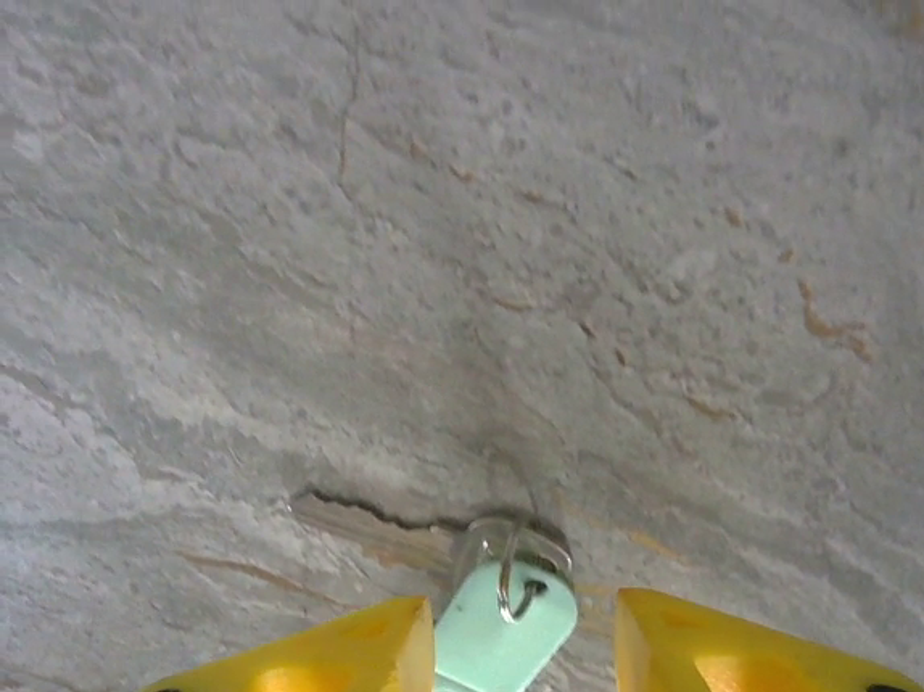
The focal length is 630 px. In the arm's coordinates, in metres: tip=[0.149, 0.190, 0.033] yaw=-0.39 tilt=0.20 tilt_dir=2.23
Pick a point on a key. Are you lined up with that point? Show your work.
Key: at (503, 634)
Going straight down, the gripper lands at: (544, 542)
Offset right in the picture ≈ -0.007 m
Offset up in the picture ≈ -0.019 m
Picture right, in the arm's axes = (cos(yaw), sin(yaw)) = (cos(-0.39), sin(-0.39)) = (0.925, -0.380)
Picture up, in the arm's axes = (-sin(yaw), cos(yaw)) = (0.380, 0.925)
Move = offset right * picture right + offset up * picture up = -0.007 * (0.925, -0.380) + (-0.019) * (0.380, 0.925) = (-0.014, -0.015) m
Target = tip + move = (0.149, 0.190) + (-0.014, -0.015) = (0.135, 0.175) m
Distance to move = sqrt((-0.014)^2 + (-0.015)^2) = 0.021 m
Lined up (within 0.02 m)? 0.021 >= 0.02, so no
